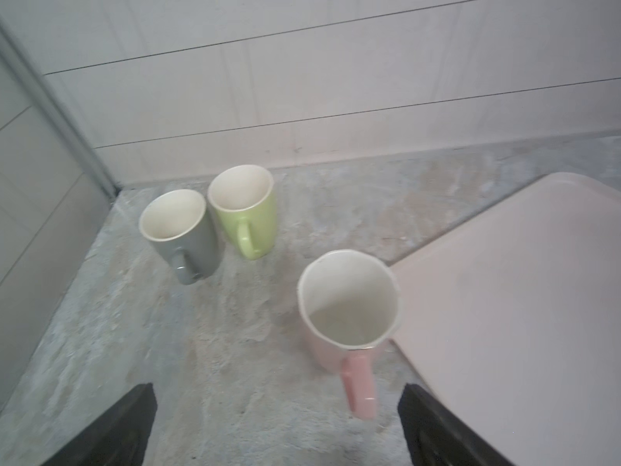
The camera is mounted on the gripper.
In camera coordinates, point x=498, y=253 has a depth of 0.364 m.
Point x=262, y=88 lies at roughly 0.438 m from the camera.
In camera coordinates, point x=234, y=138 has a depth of 0.488 m.
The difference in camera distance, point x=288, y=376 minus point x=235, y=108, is -0.176 m.
